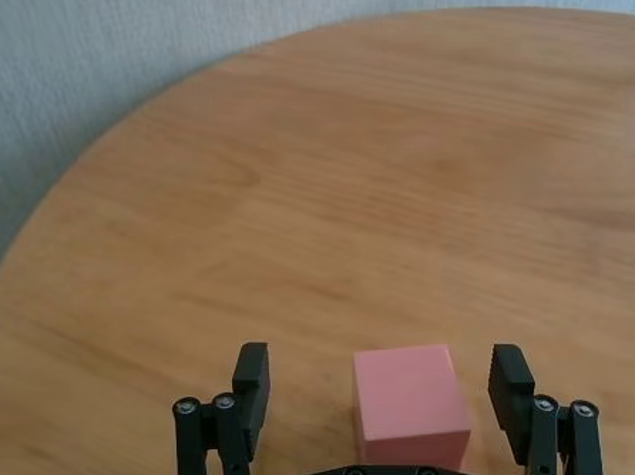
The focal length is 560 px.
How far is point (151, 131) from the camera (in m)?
0.338
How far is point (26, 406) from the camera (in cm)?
19.5
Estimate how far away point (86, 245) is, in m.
0.260
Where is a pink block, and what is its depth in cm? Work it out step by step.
Pixel: (413, 413)
Endpoints: (358, 411), (466, 405)
Size in the image = sqrt((466 - 358)^2 + (411 - 405)^2) = 108 px
Actual size ≈ 3.1 cm
Depth = focal length * actual size / size in the image = 560 * 3.1 / 108 = 16.1 cm
